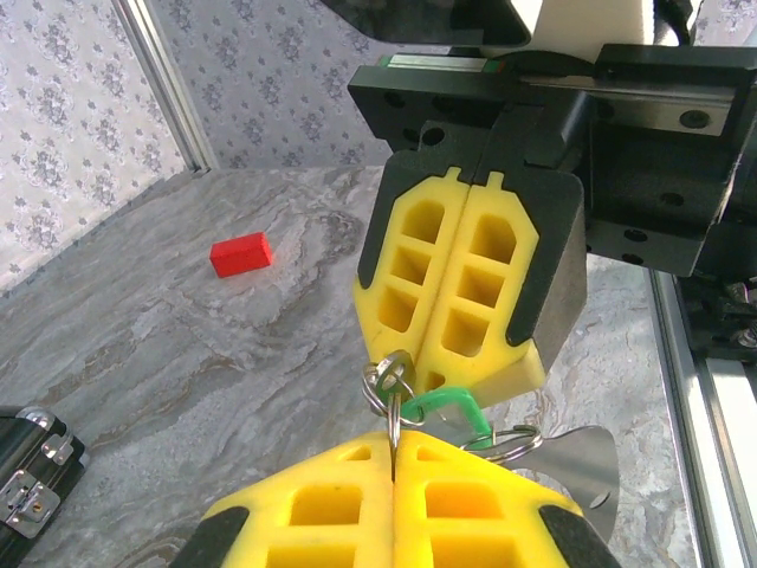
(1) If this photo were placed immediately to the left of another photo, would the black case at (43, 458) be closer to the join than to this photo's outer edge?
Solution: no
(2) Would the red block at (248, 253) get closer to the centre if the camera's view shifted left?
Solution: yes
